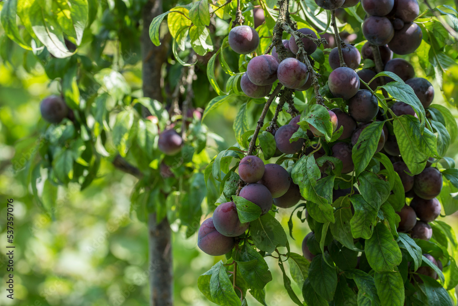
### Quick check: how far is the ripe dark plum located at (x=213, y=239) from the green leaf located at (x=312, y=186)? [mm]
roughly 125 millimetres

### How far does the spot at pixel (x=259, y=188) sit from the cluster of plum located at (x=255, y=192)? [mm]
Best guess: 7 millimetres.

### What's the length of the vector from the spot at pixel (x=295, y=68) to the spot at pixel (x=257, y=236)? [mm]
Best guess: 186 millimetres.

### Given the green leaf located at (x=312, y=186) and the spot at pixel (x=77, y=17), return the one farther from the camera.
The spot at pixel (x=77, y=17) is more distant.

